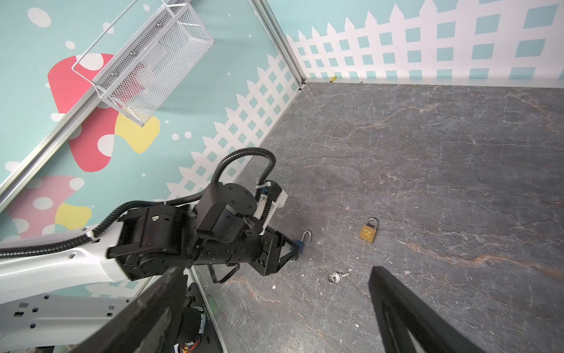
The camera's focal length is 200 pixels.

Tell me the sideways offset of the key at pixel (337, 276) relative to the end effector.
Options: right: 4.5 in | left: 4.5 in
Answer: right: 4.5 in
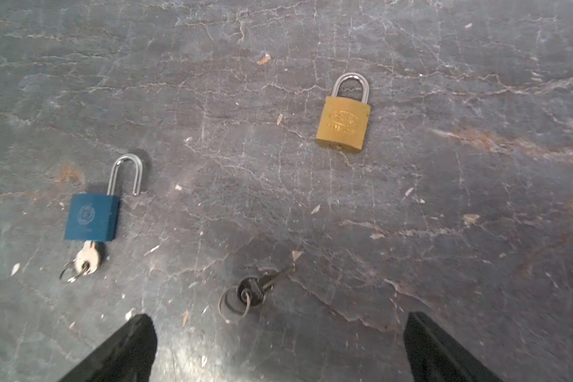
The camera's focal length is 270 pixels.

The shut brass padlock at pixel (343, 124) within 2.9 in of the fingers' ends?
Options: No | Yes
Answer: No
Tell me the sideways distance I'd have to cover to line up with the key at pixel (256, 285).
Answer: Left: 0.4 in
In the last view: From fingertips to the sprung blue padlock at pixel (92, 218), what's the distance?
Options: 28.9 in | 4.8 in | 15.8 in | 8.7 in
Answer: 4.8 in
